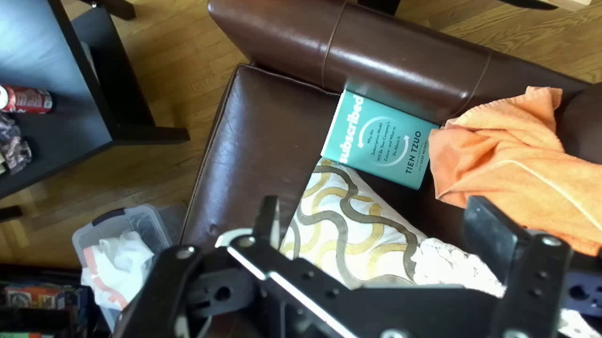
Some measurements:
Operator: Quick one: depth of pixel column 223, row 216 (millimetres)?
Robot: Around 879 millimetres.
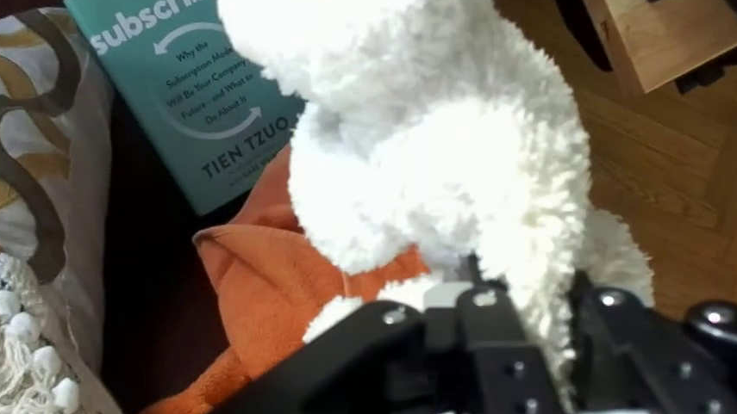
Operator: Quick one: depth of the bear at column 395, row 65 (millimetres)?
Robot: Around 140 millimetres.
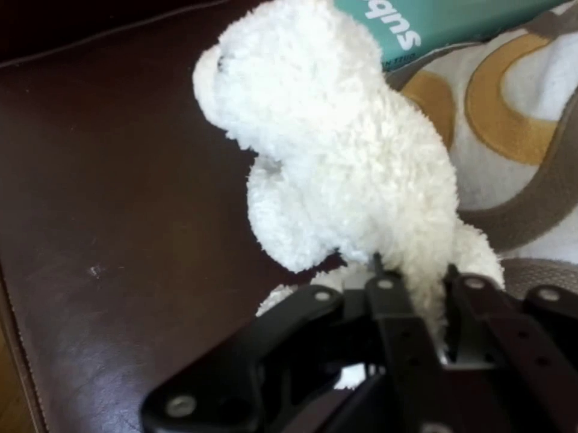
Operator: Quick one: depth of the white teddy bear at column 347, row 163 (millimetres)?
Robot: Around 148 millimetres.
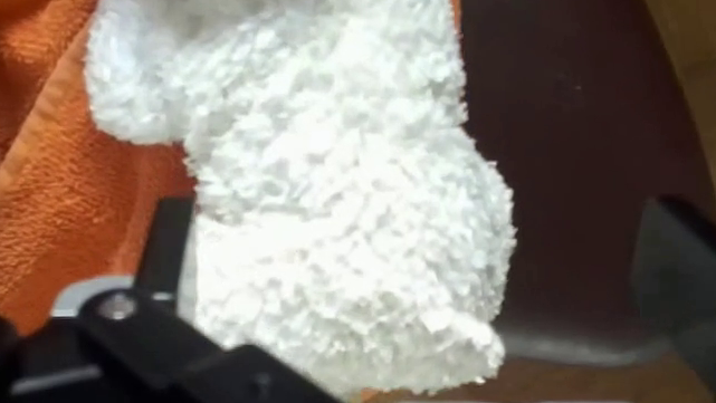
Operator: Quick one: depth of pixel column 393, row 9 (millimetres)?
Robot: Around 184 millimetres.
